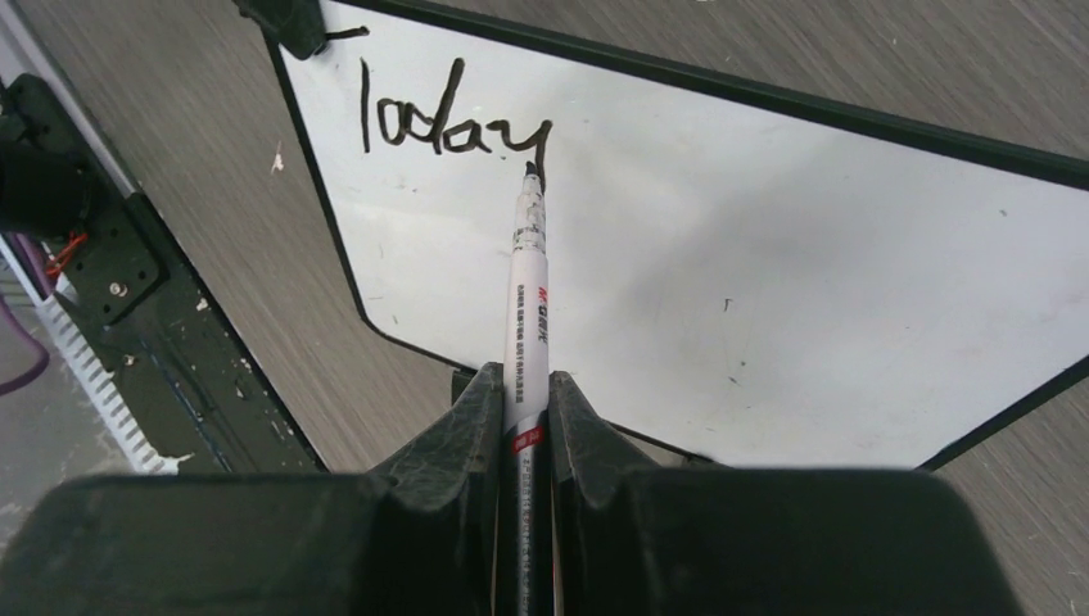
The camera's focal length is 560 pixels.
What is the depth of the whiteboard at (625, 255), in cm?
21.3
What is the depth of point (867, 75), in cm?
31.0
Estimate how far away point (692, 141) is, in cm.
18.2
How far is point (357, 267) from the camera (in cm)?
29.6
